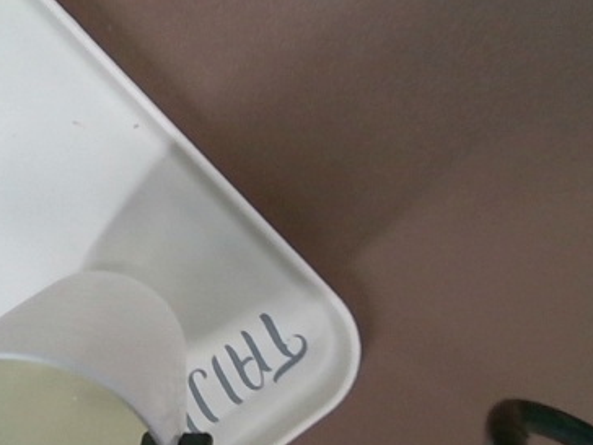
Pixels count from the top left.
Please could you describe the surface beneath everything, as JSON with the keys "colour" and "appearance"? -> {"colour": "brown", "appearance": "plain and matte"}
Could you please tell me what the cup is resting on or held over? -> The cup is over the white tray.
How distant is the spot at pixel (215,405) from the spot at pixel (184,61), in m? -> 0.133 metres.
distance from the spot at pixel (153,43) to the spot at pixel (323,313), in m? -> 0.116 metres.
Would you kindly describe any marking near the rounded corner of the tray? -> There is dark grey decorative lettering near the tray's rounded corner.
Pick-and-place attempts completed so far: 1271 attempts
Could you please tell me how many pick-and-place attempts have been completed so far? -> So far, 1271 attempts have been completed.
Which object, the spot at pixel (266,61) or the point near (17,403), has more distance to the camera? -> The spot at pixel (266,61).
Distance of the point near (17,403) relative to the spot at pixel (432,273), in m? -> 0.153 metres.
